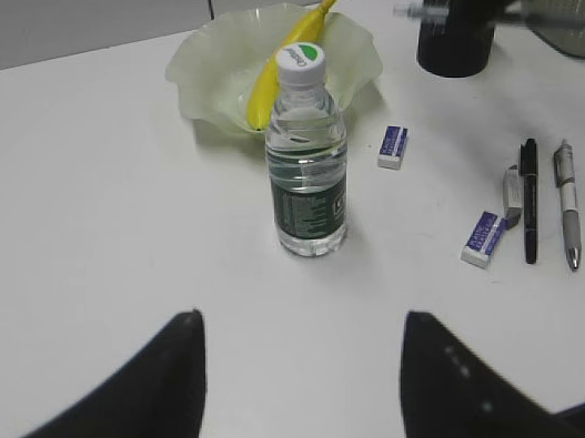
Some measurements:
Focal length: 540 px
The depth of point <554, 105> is 0.549 metres.
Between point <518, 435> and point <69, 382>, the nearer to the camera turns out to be point <518, 435>.
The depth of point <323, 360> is 0.386 metres.
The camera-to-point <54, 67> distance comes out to 0.658 metres.
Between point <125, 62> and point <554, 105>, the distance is 0.481 metres.
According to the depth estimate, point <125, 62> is 0.655 metres from the camera.
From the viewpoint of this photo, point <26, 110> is 0.604 metres away.
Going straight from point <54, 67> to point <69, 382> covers 0.422 metres.
